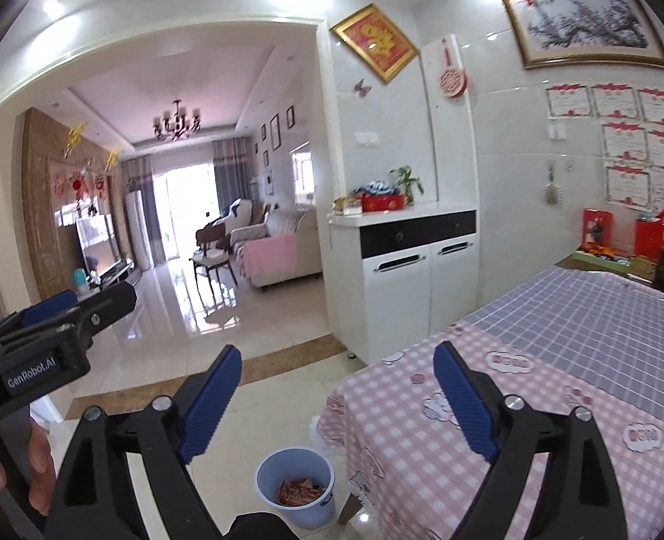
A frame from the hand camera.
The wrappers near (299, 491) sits 0.68 m from the camera.
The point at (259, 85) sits 2.97 m from the camera.
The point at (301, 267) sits 3.02 m from the camera.
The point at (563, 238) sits 1.04 m from the camera.
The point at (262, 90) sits 3.12 m from the camera.
